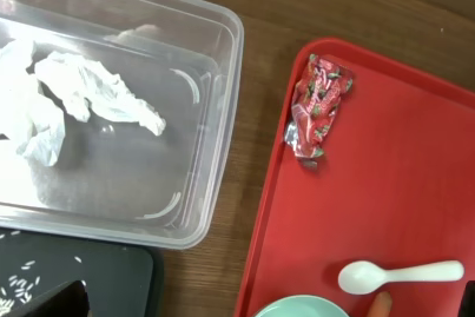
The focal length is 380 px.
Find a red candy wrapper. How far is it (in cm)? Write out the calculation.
Position in the image: (325, 83)
Opposite edges: (292, 102), (333, 119)
Size in the image = sqrt((333 - 292)^2 + (119 - 102)^2) = 44 px
Actual size: about 4.9 cm
Distance = focal length * actual size / size in the image = 380 * 4.9 / 44 = 42.3 cm
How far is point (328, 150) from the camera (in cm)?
41.1
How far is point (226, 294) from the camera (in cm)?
36.0
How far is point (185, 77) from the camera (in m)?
0.375
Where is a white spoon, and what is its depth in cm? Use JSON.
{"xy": [362, 277], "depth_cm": 38.5}
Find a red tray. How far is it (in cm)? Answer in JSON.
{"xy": [401, 205], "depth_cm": 42.7}
